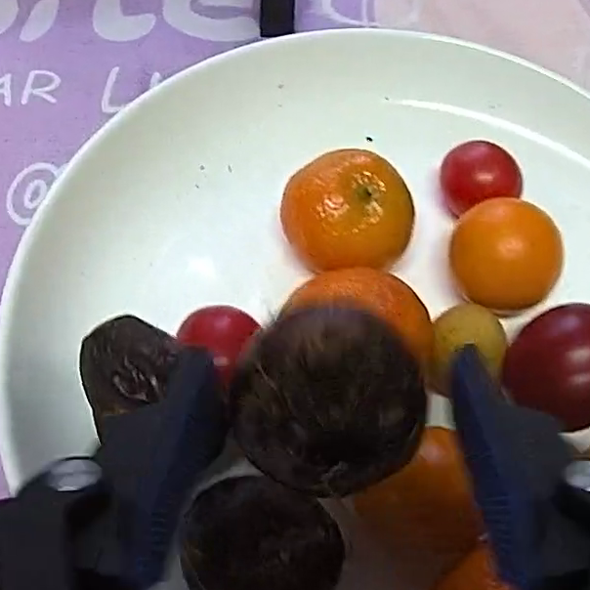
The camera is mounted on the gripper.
Query: Judging sizes from this photo as if everything were the same distance away, would you underestimate or overestimate the size of the dark brown fruit @ x=325, y=388 relative to the red tomato @ x=477, y=172?
Result: Overestimate.
Query: Would the red tomato @ x=477, y=172 have to move leftward in the image to sit directly above or below the dark brown fruit @ x=325, y=388?
Result: Yes.
Query: Pulled directly away from the camera, would the dark brown fruit @ x=325, y=388 lead the way ahead of the red tomato @ x=477, y=172?
Result: No.
Query: If I drag the red tomato @ x=477, y=172 straight toward the dark brown fruit @ x=325, y=388, which way does it move in the image, left or right?
Result: Left.
